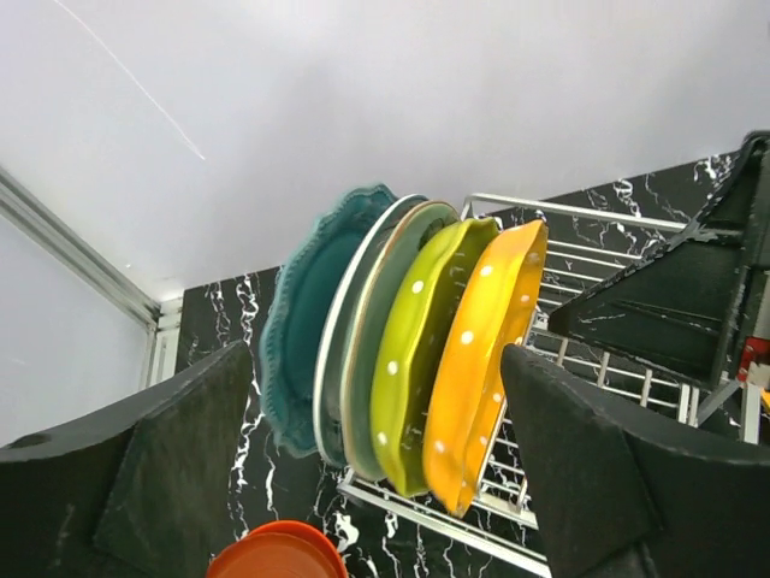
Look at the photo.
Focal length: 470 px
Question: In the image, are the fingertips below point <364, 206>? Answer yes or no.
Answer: Yes

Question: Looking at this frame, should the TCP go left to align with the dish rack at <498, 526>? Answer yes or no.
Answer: No

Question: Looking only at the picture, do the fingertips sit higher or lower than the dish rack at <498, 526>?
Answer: Higher

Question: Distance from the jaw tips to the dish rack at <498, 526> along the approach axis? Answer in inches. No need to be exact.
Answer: 2

